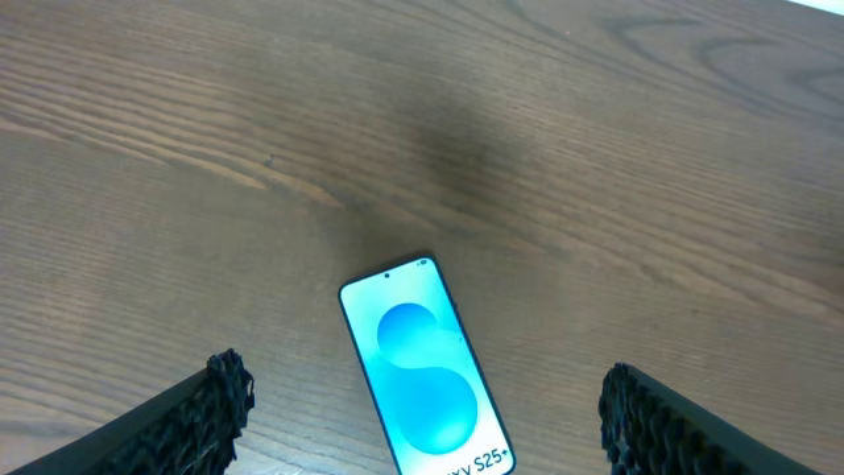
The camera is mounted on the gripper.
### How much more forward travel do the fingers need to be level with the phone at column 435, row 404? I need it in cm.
13.7

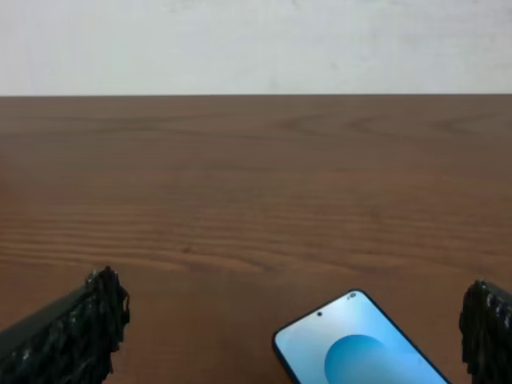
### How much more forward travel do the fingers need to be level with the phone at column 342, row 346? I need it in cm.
10.5

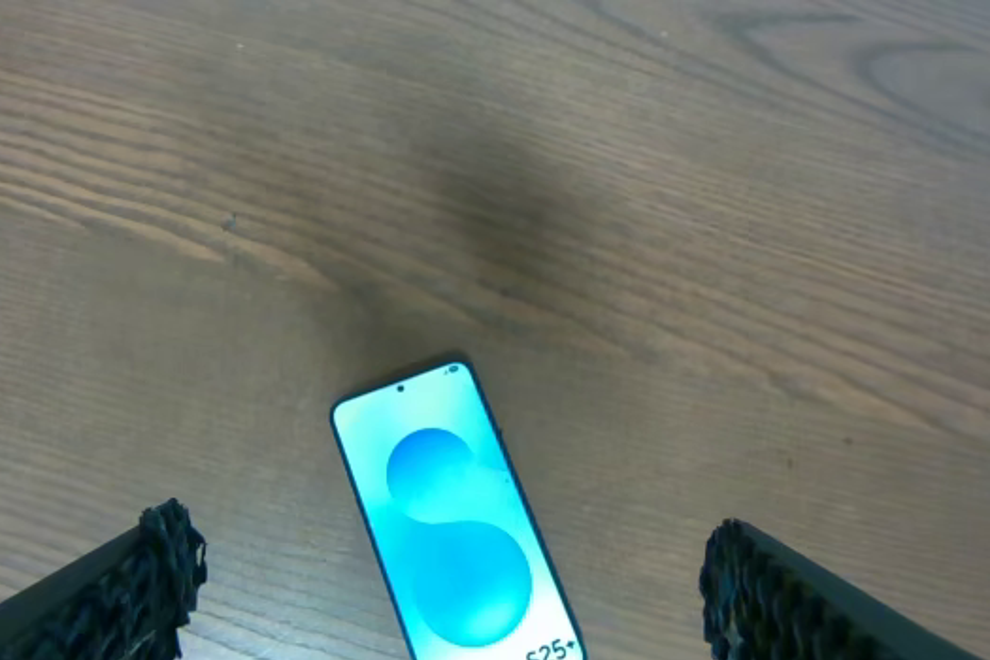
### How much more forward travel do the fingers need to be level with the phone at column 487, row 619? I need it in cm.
12.3

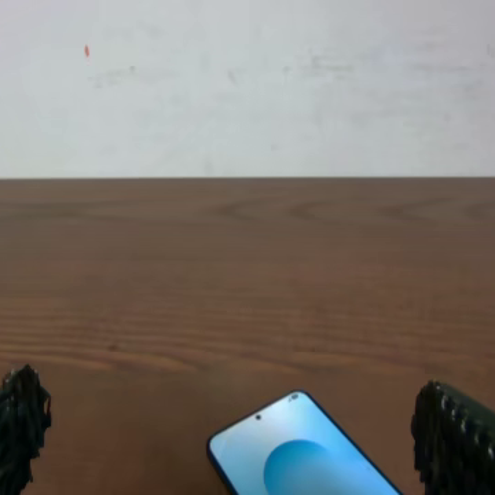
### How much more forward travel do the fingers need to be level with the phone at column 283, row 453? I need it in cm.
10.5

